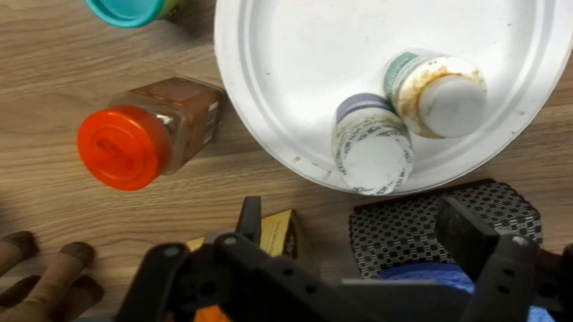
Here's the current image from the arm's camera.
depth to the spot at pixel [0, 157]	31.2 centimeters.
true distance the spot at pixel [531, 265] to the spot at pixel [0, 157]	40.8 centimeters.
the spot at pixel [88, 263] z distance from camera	33.8 centimeters.
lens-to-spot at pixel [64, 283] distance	30.7 centimeters.
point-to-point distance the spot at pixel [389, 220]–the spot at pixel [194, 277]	16.4 centimeters.
